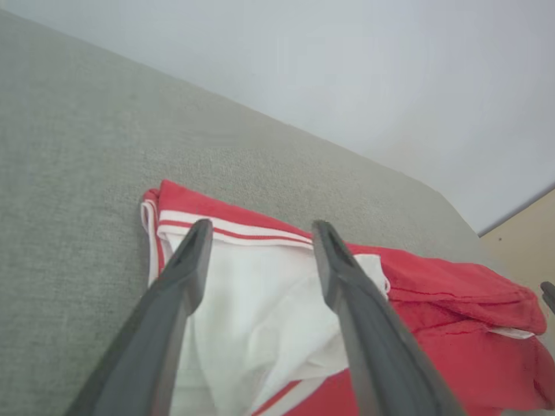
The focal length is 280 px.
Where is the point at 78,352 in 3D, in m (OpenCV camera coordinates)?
(-0.085, 0.062, 0.108)

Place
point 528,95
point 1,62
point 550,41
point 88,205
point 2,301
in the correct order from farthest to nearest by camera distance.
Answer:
point 528,95
point 550,41
point 1,62
point 88,205
point 2,301

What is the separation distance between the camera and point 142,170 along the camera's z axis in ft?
0.616

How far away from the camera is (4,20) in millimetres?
225

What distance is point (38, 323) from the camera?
0.105 meters

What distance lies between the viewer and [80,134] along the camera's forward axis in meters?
0.177

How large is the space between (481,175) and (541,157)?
22.9 cm

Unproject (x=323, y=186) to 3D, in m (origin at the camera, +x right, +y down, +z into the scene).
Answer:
(0.052, -0.025, 0.334)

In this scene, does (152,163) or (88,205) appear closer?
(88,205)

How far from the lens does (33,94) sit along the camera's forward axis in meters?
0.180

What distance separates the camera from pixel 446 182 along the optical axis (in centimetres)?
95.0

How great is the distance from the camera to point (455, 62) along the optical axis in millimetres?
653

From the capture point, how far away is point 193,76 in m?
0.511

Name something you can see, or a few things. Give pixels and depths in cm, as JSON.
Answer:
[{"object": "white panel", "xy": [258, 312], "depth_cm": 14.7}]

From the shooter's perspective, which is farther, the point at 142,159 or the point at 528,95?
the point at 528,95

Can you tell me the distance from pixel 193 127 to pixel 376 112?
545 millimetres

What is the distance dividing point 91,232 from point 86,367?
0.067m

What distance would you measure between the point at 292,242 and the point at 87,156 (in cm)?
14.4
